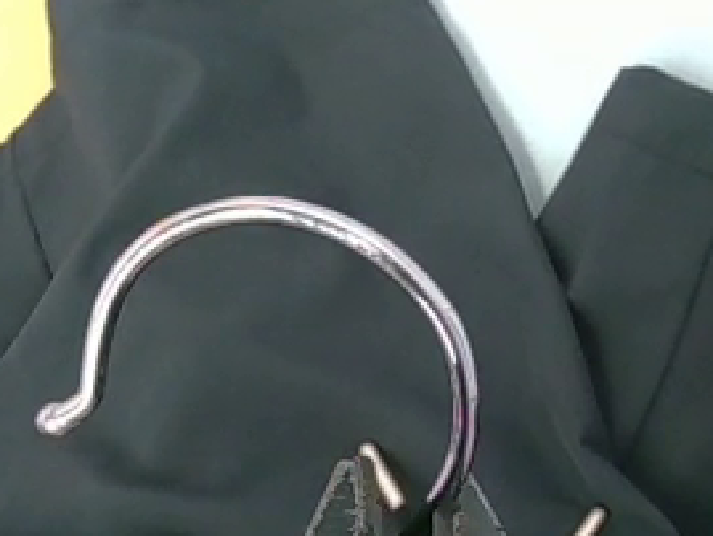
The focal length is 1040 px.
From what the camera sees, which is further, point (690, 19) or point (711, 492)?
point (690, 19)

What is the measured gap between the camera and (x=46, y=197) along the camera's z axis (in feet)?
1.248

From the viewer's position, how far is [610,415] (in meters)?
0.282

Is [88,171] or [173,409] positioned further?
[88,171]

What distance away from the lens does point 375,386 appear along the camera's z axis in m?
0.288

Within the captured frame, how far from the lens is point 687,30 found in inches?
11.93

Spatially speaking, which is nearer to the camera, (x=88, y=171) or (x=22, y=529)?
(x=22, y=529)

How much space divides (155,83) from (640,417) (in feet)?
0.581

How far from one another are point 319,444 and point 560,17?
15.1 centimetres

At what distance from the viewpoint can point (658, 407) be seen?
0.279m

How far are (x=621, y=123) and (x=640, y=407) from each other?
0.267 ft

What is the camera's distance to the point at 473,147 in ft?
1.015

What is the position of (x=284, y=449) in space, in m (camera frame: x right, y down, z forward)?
(-0.019, 0.049, 0.278)

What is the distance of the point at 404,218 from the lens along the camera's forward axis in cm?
31.0

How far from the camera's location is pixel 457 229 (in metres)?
0.308

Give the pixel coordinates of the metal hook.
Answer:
(263, 210)

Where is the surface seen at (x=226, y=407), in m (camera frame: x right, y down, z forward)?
(-0.035, 0.038, 0.285)
